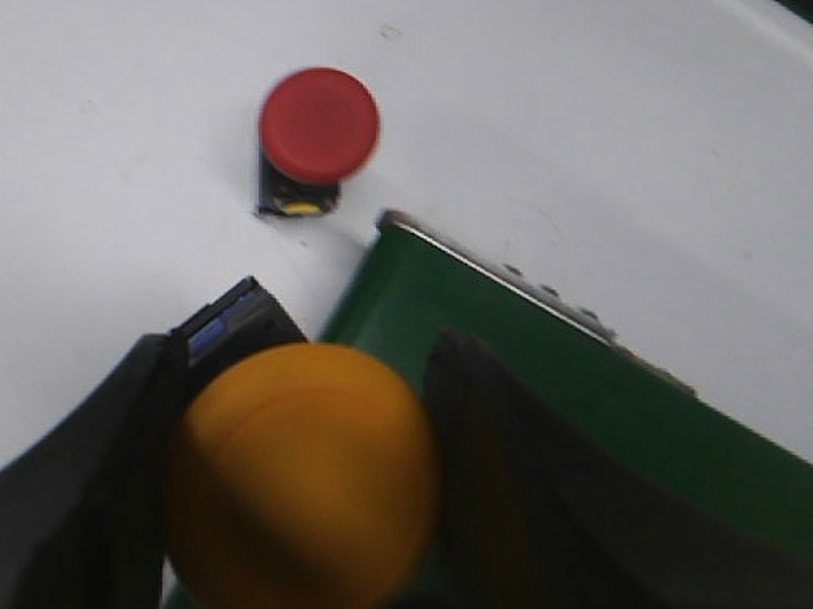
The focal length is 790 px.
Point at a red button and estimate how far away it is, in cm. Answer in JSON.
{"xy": [318, 116], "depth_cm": 24.1}
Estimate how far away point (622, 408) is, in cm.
24.3
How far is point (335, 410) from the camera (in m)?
0.106
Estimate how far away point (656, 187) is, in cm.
33.6
